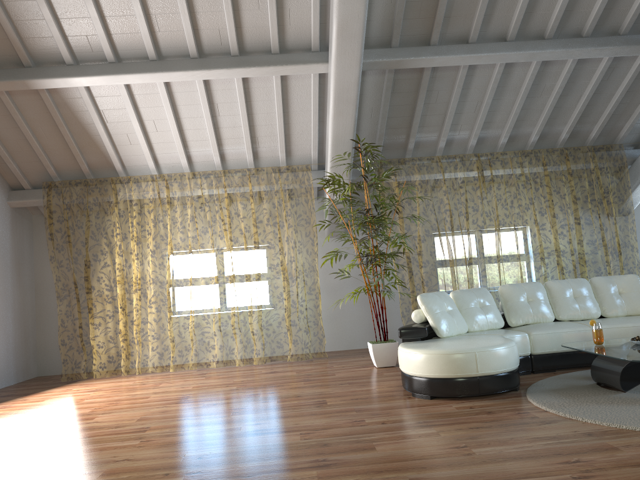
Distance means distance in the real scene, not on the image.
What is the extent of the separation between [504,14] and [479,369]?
3836 millimetres

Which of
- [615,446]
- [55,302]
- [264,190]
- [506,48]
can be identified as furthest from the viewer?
[264,190]

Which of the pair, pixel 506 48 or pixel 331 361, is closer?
pixel 506 48

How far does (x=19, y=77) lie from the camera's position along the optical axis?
223 inches

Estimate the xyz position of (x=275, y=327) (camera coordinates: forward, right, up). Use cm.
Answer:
(1406, -112, -223)

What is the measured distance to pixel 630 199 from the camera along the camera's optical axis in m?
12.3

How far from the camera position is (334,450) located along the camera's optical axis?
304 centimetres

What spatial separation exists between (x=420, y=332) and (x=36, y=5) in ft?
15.3

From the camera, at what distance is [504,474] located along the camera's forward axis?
2475 millimetres

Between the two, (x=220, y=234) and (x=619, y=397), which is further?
(x=220, y=234)

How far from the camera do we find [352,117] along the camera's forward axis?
20.0 ft

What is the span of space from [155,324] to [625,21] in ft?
42.3

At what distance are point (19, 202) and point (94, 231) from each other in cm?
918

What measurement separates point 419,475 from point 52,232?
24824 mm

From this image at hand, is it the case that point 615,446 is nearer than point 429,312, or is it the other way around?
point 615,446

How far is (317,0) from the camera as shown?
5403mm

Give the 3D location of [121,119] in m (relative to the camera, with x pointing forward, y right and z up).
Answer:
(6.58, -2.36, 1.43)

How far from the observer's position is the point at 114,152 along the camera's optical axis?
274 inches

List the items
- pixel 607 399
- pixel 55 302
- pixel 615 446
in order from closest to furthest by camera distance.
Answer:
1. pixel 615 446
2. pixel 607 399
3. pixel 55 302

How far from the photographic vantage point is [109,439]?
3729 millimetres

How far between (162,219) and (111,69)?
10217 mm

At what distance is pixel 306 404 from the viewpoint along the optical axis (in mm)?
4350

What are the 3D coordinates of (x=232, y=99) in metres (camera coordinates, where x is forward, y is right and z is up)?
(6.48, -1.03, 1.64)
